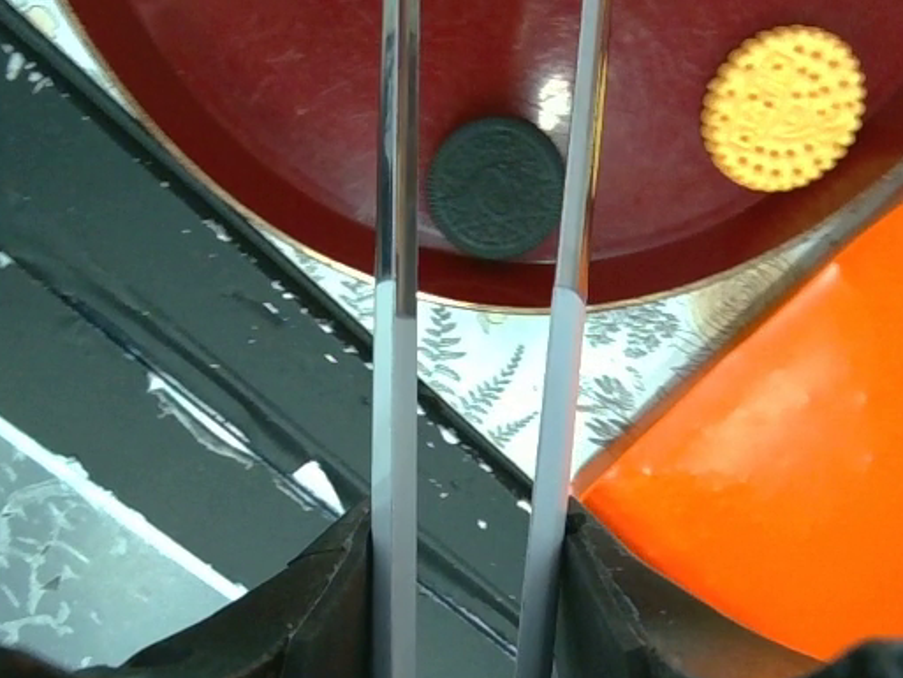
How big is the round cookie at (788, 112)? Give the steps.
Physical span ≈ 4.8 cm
Edge pixels: (731, 55), (837, 161)
Span in the image = √((837 − 731)² + (161 − 55)²) = 150 px
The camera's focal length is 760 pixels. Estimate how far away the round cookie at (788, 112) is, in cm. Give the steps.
Depth = focal length × physical span ÷ span in the image = 760 × 4.8 ÷ 150 = 24.3 cm
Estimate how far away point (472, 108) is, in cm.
24.3
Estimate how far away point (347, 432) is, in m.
0.30
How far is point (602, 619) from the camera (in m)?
0.09
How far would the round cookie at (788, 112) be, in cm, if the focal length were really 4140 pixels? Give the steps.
Depth = focal length × physical span ÷ span in the image = 4140 × 4.8 ÷ 150 = 132.5 cm
